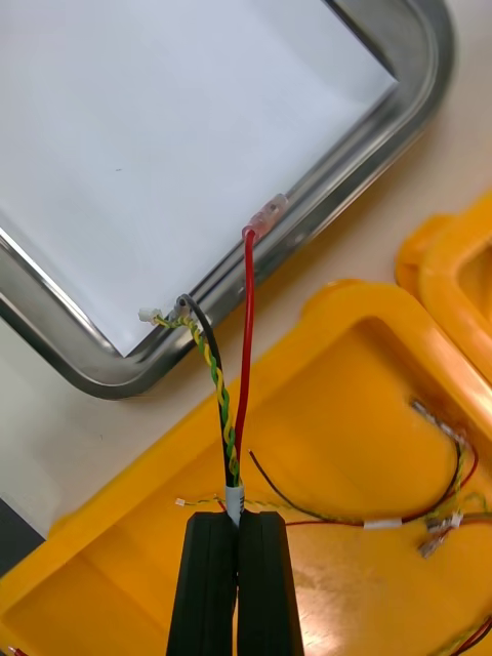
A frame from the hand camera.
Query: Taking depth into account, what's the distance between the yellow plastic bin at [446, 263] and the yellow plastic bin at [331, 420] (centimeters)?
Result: 12.5 centimetres
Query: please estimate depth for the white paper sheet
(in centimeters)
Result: 22.2 centimetres
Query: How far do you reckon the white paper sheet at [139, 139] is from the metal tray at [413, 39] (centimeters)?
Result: 14.2 centimetres
